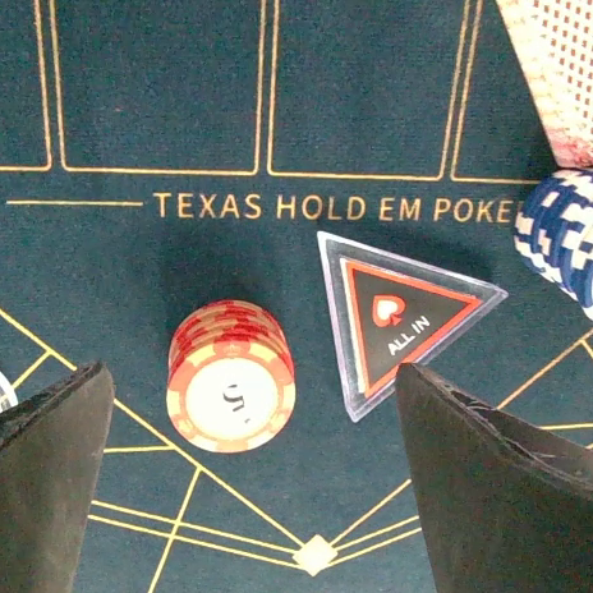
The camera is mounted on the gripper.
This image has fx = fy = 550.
**Question:** how far forward along the gripper's pointing direction is the token located at (231, 380) relative to the finger tips
Use mm.
**Answer:** 8

**Question:** How far should you strafe to line up with the token located at (231, 380)? Use mm.
**Answer:** 5 to the left

